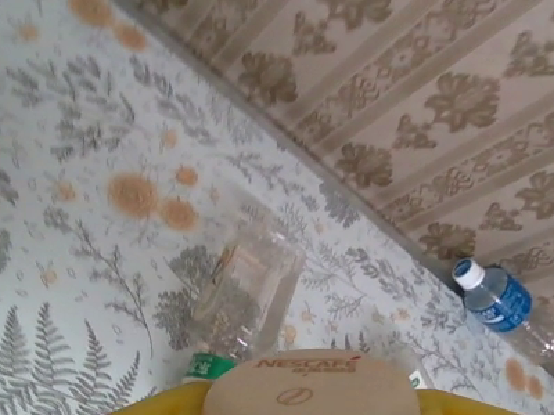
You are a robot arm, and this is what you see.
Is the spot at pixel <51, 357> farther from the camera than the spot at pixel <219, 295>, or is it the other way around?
The spot at pixel <219, 295>.
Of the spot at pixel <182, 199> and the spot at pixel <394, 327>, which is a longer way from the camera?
The spot at pixel <394, 327>.
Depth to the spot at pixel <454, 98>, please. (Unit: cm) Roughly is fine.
Around 50cm.
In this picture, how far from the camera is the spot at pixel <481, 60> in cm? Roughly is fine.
Around 46cm.
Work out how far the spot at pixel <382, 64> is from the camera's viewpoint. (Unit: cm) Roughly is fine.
Around 50cm.
